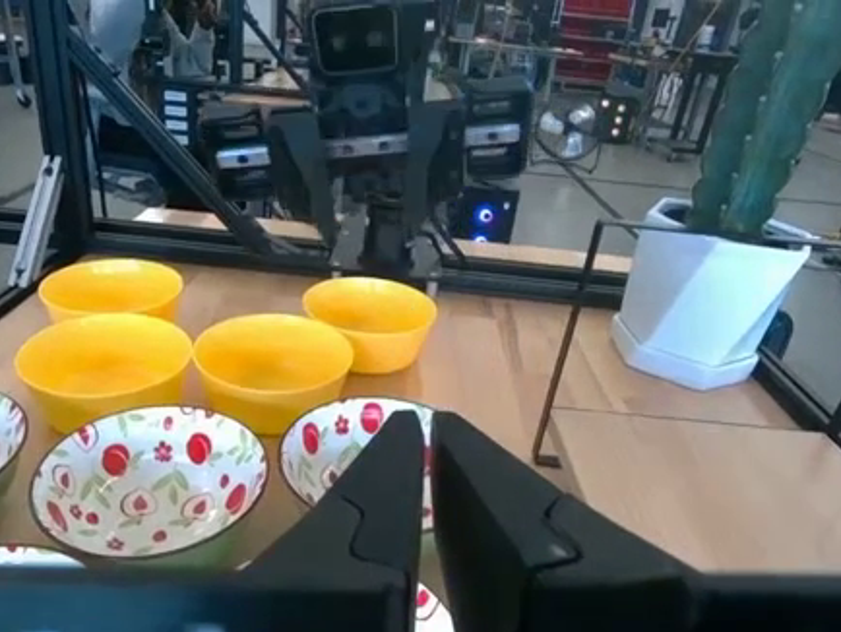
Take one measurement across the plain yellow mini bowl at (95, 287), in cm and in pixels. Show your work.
Real size: about 13.0 cm
Edge pixels: (39, 289), (181, 289)
Size in pixels = 181 - 39 = 142 px
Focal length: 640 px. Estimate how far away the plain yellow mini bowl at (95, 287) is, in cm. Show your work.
Distance from the camera = focal length * real size / size in pixels = 640 * 13.0 / 142 = 58.6 cm
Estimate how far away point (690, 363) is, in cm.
59.5
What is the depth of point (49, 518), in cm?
34.8
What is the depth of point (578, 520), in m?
0.069
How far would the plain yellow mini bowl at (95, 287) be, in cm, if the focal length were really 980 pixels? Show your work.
Distance from the camera = focal length * real size / size in pixels = 980 * 13.0 / 142 = 89.7 cm
